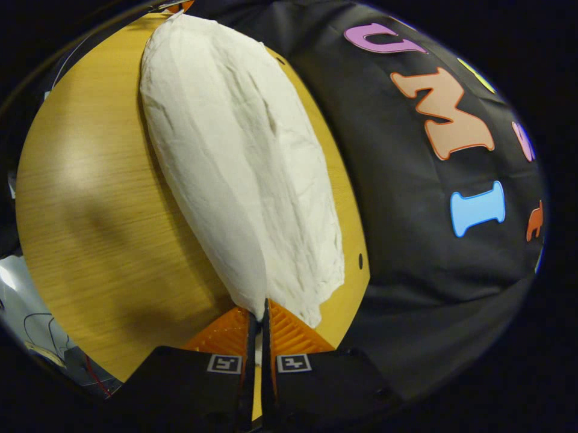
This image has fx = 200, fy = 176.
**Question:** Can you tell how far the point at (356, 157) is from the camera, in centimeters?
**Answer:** approximately 63.0 cm

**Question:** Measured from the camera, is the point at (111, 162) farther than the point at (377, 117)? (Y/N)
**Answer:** N

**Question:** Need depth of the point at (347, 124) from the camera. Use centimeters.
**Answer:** approximately 59.5 cm

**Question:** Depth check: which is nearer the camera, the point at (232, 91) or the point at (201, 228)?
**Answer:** the point at (201, 228)

